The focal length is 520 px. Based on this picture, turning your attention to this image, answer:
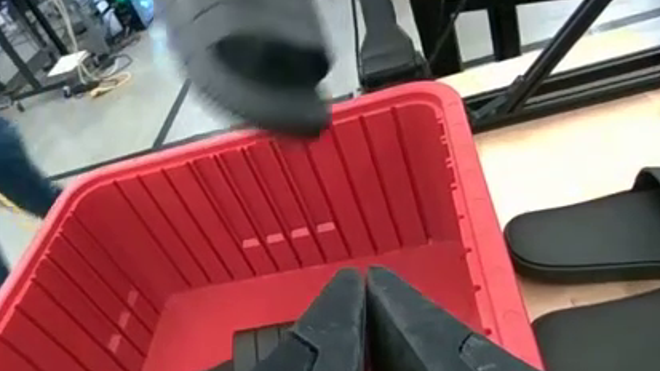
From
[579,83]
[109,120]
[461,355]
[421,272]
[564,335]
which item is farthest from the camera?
[109,120]

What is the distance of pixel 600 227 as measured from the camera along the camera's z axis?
0.534m

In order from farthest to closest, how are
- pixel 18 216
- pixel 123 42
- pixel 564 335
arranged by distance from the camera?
pixel 123 42, pixel 18 216, pixel 564 335

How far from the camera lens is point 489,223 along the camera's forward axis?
0.345 m

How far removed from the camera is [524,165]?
679mm

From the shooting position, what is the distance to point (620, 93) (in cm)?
72.0

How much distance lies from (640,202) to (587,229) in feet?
0.209

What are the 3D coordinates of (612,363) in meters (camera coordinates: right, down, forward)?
(0.230, 0.145, 0.424)

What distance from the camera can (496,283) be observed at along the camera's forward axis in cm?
30.9

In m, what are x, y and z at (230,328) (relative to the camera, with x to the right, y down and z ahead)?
(-0.119, 0.172, 0.613)

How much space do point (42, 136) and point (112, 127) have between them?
27.33 inches

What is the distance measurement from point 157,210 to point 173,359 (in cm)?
17.7

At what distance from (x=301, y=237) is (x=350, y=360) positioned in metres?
0.554

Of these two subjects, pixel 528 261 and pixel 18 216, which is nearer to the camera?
pixel 528 261

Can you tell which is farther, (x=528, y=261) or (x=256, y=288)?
(x=256, y=288)

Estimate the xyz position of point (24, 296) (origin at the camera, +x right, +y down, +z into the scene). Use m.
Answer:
(-0.282, 0.103, 0.462)

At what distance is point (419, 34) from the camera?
3.685ft

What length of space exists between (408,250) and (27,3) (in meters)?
4.608

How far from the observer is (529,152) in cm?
69.5

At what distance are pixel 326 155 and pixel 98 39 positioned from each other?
4.638 m

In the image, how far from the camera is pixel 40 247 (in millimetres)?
503

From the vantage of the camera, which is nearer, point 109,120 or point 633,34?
point 633,34

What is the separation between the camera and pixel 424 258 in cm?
60.8
